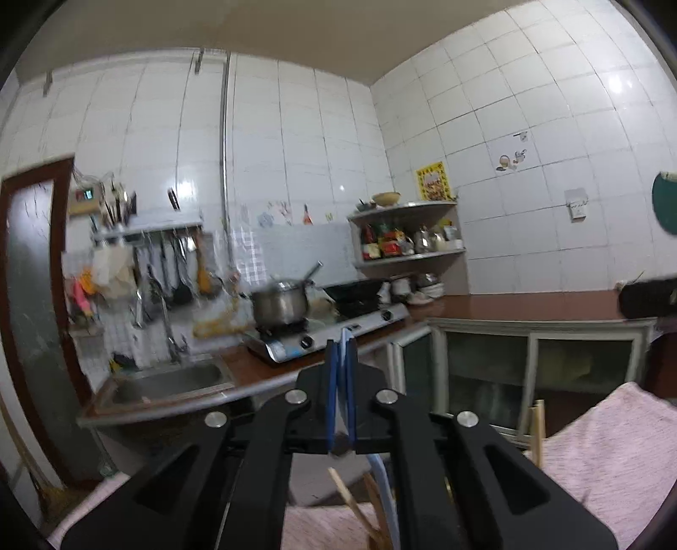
The distance between the camera and point (392,365) comes out to 1.06 m.
The distance between the camera and point (117,270) comes out to 0.79 m.
The distance between the camera and point (483,251) comes out to 1.47 m.
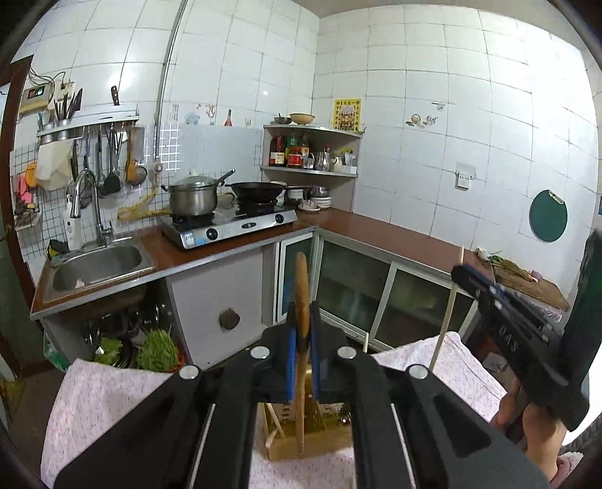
The distance between the camera and point (405,128) comes out to 1.37 m.
The distance between the camera and point (194,326) comes out to 0.98 m.
The distance between the camera and point (135,381) comes out to 0.32 m.
